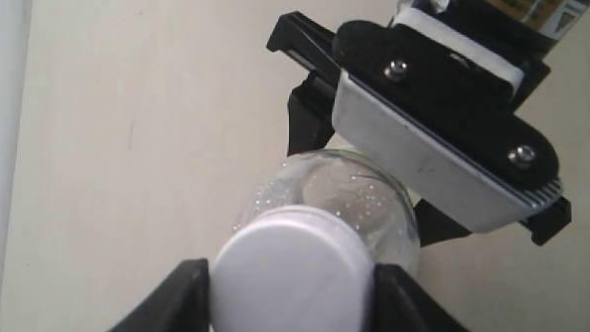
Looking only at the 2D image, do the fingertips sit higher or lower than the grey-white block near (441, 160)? lower
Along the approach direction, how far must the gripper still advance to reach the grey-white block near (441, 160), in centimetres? 4.3
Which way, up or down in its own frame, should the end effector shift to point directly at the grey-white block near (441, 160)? up
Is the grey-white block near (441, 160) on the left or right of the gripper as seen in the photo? right
